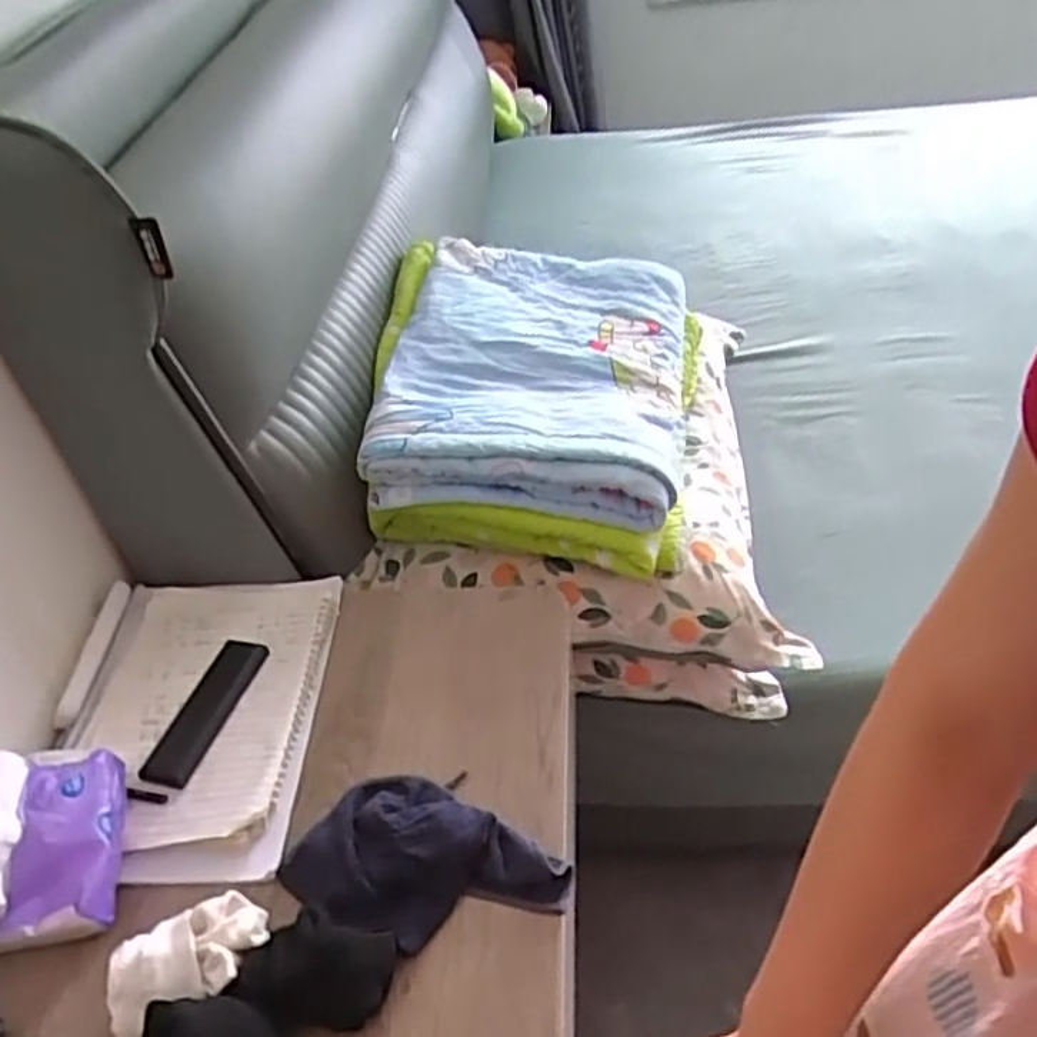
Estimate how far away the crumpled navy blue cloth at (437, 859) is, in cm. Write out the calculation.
Opposite edges: (341, 796), (561, 913)
Real span: about 17.6 cm
Apparent span = sqrt((561 - 341)^2 + (913 - 796)^2) = 249 px
Focal length: about 870 px
Distance from the camera = focal length * real span / apparent span = 870 * 17.6 / 249 = 61.5 cm
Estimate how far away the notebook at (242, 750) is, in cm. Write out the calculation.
Opposite edges: (246, 585), (142, 851)
Real span: about 24.4 cm
Apparent span = sqrt((246 - 142)^2 + (851 - 585)^2) = 286 px
Distance from the camera = focal length * real span / apparent span = 870 * 24.4 / 286 = 74.2 cm
